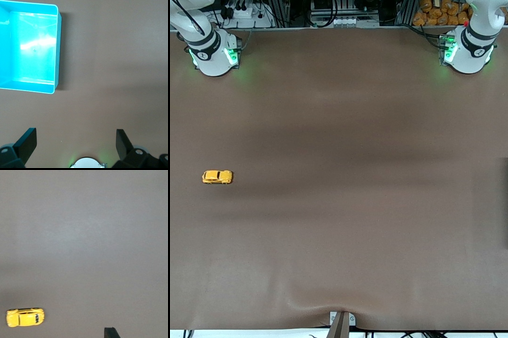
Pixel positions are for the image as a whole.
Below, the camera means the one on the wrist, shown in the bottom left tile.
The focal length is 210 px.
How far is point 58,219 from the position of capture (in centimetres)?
61.0

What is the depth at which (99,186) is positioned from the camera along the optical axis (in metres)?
0.630

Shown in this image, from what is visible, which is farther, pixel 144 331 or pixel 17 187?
pixel 144 331

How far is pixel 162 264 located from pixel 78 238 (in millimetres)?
274

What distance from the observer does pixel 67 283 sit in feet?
2.050

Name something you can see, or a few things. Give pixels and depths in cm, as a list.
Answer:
- yellow beetle car (24, 317): 56.8 cm

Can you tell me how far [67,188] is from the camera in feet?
2.005

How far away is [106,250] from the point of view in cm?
64.3

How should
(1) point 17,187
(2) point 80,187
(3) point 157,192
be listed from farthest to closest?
1. (3) point 157,192
2. (2) point 80,187
3. (1) point 17,187

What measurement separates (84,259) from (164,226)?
26.5 cm

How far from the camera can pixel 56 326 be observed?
0.624 m

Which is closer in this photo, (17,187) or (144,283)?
(17,187)

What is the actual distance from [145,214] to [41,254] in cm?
33.3

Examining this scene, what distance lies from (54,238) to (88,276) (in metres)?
0.152

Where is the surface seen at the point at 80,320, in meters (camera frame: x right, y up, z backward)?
(-0.011, -0.200, -0.638)

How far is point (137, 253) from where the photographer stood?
26.13 inches

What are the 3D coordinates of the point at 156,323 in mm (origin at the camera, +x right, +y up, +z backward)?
(223, -218, -687)

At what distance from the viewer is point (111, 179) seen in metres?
0.636
